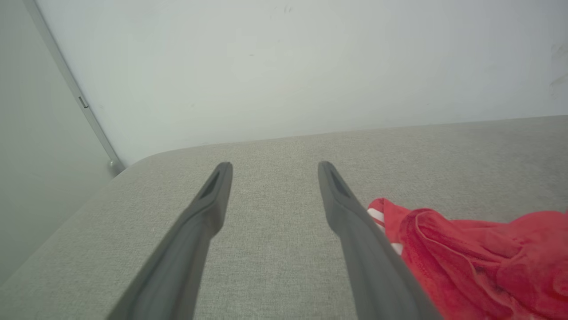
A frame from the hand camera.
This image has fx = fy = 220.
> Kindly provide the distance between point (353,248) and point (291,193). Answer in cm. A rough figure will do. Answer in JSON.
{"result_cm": 23}
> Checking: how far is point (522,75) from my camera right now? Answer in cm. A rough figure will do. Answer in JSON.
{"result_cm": 57}
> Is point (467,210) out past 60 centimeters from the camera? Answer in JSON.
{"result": false}
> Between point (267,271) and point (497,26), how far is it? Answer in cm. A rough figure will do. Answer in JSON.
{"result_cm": 77}
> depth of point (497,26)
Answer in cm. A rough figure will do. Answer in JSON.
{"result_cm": 51}
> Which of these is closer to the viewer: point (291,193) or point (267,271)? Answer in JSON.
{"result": "point (267,271)"}
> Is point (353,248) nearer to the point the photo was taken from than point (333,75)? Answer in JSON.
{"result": true}
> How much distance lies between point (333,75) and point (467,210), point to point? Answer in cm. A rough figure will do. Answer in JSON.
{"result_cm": 46}
